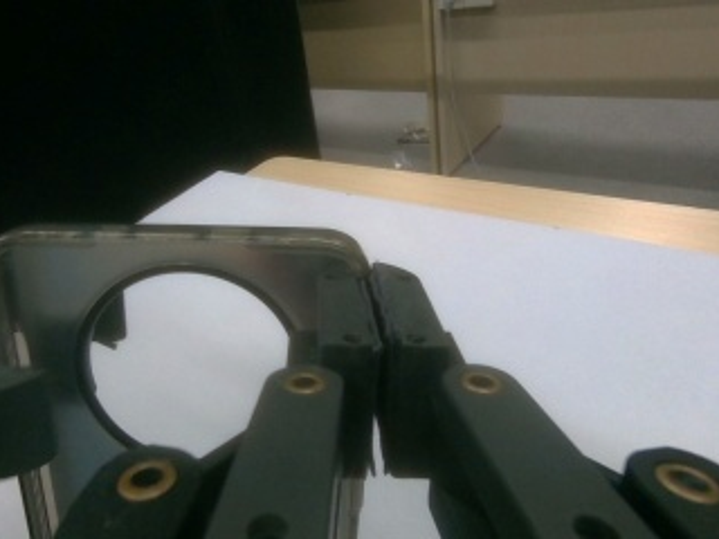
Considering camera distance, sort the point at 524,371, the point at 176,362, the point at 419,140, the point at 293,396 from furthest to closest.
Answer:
the point at 419,140 → the point at 176,362 → the point at 524,371 → the point at 293,396

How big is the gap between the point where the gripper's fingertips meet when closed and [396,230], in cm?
32.6

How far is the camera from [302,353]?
8.6 cm

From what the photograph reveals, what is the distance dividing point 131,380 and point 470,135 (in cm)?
183.6

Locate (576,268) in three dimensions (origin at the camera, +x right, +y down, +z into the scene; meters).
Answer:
(0.152, -0.001, 0.356)

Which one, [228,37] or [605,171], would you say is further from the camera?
[605,171]

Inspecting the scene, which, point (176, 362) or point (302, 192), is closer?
point (176, 362)

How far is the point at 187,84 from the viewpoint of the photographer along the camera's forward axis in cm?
127.0

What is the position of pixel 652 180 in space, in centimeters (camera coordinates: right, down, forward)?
(96.6, -29.3, 169.3)

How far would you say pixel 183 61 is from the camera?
4.092ft

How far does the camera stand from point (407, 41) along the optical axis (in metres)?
1.674

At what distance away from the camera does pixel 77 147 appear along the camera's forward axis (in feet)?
3.197

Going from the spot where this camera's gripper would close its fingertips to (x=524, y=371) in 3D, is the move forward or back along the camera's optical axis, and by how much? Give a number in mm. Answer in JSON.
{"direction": "forward", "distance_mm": 176}

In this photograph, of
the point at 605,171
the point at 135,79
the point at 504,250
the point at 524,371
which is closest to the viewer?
the point at 524,371

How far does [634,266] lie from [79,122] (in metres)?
1.047

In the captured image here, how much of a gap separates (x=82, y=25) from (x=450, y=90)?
1.164 metres

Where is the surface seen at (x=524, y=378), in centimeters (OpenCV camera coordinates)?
(9.3, 6.2, 28.5)

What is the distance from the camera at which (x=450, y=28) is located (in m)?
1.578

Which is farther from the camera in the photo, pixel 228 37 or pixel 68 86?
pixel 228 37

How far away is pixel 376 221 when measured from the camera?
451 mm

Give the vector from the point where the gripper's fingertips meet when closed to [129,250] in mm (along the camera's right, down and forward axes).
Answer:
(-55, -13, 0)

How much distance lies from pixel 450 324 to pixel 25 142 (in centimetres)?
92.7

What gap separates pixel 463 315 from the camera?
13.13 inches

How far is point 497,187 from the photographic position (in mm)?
512

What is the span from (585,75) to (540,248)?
1.340 meters

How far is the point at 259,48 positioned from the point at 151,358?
1.208 m

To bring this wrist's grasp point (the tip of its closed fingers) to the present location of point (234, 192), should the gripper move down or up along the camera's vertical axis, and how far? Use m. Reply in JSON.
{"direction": "up", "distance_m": 0.096}
